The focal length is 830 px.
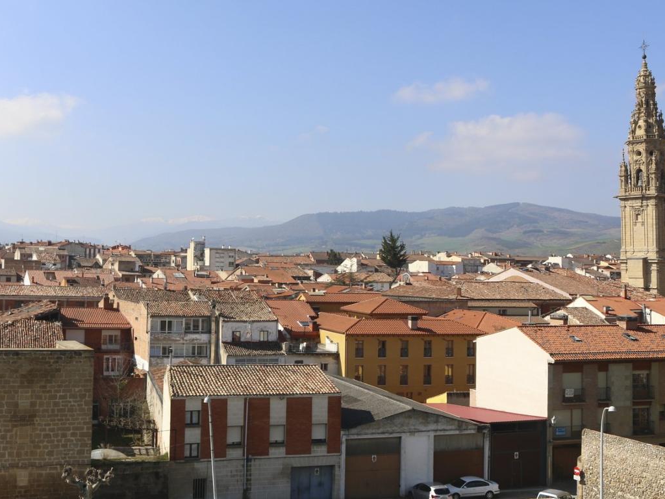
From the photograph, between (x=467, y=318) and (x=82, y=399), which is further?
(x=467, y=318)

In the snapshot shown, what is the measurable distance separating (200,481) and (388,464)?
8390 millimetres

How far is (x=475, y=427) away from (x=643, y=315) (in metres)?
34.0

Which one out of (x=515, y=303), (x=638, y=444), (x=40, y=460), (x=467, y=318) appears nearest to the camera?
(x=40, y=460)

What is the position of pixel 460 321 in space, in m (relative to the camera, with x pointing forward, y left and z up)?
(60.59, -9.34, -5.26)

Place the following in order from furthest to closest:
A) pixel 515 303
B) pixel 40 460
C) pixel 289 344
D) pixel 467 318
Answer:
pixel 515 303 → pixel 467 318 → pixel 289 344 → pixel 40 460

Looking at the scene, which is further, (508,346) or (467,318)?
(467,318)

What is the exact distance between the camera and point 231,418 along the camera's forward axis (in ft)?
113

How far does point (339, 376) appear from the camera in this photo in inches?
1964

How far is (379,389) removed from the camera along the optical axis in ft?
152

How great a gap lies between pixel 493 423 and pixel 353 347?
46.0 ft

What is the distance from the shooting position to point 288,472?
115 ft

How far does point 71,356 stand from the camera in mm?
29159

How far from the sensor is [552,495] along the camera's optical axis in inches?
1405

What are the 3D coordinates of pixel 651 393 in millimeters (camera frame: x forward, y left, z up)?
(42051, -16170, -7304)

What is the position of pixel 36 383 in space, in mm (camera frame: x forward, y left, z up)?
(28624, 10268, -4624)

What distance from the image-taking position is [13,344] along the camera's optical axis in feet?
142

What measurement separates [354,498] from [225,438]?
6.58m

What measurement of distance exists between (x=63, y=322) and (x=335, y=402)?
76.0 ft

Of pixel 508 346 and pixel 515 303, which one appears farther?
pixel 515 303

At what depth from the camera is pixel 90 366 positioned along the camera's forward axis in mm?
29567

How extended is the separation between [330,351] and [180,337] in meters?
9.40

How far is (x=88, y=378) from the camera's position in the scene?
1157 inches
